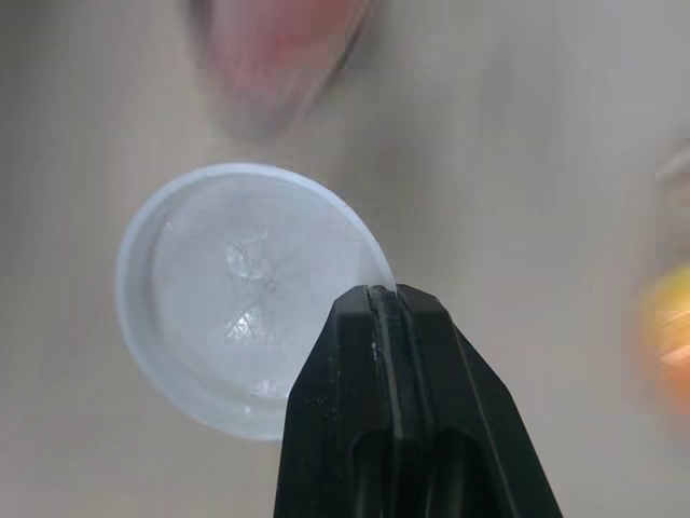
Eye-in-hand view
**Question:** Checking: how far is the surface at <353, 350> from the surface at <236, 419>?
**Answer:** 6 cm

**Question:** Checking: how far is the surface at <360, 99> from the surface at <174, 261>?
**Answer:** 14 cm

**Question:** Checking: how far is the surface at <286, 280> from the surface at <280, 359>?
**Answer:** 2 cm

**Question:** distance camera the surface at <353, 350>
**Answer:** 7 cm

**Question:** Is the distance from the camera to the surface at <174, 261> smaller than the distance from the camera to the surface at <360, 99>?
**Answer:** Yes

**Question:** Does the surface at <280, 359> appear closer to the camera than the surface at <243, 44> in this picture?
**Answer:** Yes

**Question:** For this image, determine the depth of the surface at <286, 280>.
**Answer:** 11 cm

